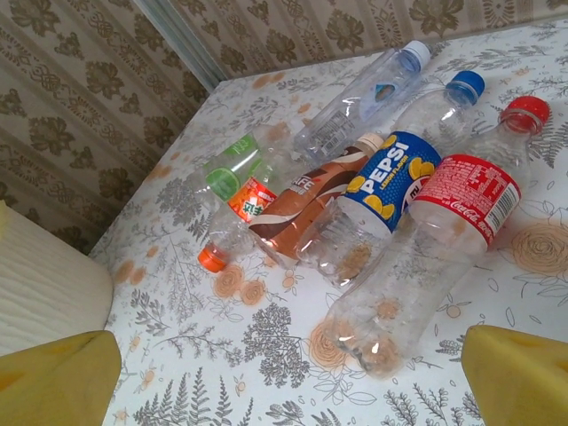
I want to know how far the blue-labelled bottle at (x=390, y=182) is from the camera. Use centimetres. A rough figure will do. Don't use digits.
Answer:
Twenty-eight centimetres
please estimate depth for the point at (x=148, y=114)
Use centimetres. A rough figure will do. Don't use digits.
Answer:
Seventy-one centimetres
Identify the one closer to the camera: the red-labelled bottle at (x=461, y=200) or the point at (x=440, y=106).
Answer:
The red-labelled bottle at (x=461, y=200)
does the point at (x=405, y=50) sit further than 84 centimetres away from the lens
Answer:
No
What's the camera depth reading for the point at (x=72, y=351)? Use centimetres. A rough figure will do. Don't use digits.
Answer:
Eight centimetres
